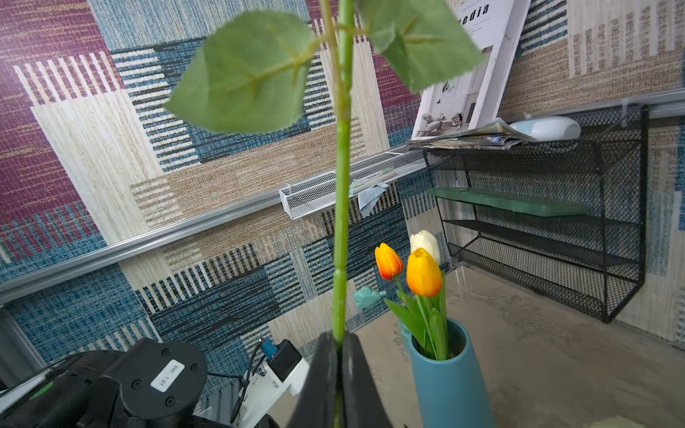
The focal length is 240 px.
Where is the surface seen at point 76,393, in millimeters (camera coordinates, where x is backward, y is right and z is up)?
(-203, -221, -143)

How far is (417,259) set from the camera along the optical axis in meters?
0.239

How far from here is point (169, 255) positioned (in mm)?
521

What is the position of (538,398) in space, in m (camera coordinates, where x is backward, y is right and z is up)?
(-0.399, 0.332, -0.289)

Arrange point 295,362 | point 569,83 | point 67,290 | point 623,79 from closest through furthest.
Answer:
1. point 295,362
2. point 623,79
3. point 569,83
4. point 67,290

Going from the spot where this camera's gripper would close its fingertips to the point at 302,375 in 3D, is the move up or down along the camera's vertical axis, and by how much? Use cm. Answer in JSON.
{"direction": "down", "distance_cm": 11.8}

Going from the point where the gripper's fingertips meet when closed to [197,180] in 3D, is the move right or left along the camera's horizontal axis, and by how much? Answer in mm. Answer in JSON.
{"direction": "left", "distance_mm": 304}

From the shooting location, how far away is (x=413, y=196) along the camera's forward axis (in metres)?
0.742

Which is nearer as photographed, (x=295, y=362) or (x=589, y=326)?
(x=295, y=362)

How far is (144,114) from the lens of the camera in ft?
1.530

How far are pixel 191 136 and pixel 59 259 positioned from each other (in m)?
0.323

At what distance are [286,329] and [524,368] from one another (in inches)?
20.82

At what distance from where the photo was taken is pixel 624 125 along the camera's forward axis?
0.364 meters

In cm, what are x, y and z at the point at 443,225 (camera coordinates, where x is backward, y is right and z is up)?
(-78.0, 34.0, -4.1)

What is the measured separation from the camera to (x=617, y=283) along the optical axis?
0.451m

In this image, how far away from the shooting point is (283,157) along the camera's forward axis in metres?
0.576

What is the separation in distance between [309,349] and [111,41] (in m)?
0.758

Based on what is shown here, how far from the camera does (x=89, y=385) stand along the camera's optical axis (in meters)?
0.212

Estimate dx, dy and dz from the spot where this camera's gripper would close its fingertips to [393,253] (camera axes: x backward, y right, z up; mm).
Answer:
(-222, 72, -1)

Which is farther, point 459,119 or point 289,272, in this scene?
point 289,272

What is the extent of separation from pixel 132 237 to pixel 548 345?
85.3cm

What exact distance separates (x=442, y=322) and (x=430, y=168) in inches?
16.13

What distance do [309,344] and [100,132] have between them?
0.647 m

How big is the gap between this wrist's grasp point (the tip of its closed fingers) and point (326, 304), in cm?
62.0

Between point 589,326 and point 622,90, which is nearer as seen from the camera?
point 622,90

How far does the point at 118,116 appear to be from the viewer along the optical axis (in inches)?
17.78

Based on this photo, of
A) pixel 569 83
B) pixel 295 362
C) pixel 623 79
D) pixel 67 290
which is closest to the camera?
pixel 295 362
